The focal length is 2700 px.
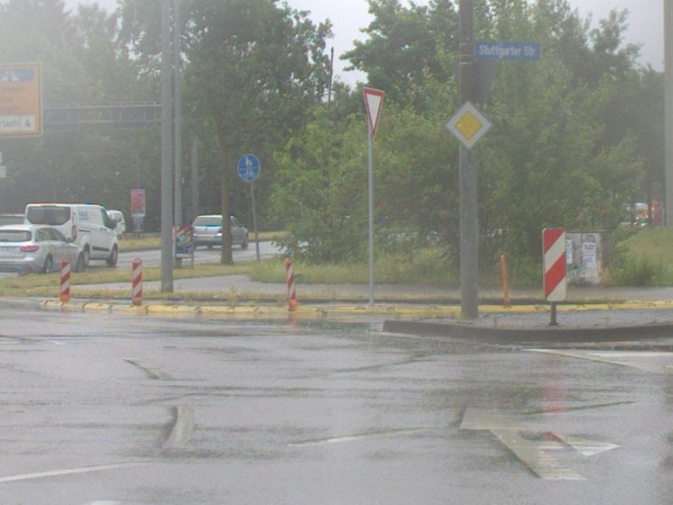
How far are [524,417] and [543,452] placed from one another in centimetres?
45

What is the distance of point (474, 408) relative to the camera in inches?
1220

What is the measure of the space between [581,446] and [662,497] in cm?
104

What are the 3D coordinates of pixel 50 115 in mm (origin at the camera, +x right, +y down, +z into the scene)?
(-5871, -2793, 55631)

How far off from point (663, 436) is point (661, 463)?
0.32 meters

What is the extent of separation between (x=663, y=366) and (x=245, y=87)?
5044 centimetres

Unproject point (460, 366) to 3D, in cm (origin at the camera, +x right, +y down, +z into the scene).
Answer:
(130, 119, 2837)

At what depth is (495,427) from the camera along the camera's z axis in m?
28.2

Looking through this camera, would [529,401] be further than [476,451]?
No

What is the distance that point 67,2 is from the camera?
55.6 m

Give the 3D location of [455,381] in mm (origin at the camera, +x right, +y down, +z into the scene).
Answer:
(1248, 1343, 28398)

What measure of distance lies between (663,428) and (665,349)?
829mm

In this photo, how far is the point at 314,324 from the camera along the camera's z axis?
1479 inches

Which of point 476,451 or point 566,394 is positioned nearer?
point 566,394

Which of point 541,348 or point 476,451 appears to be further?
point 476,451

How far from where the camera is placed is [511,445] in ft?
93.0

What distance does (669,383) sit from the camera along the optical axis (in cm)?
2820

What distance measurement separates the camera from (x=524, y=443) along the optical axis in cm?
2829

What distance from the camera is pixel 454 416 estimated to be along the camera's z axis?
28.4 metres

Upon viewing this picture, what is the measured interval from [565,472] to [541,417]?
61 cm

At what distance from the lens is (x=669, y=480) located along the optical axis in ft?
92.6
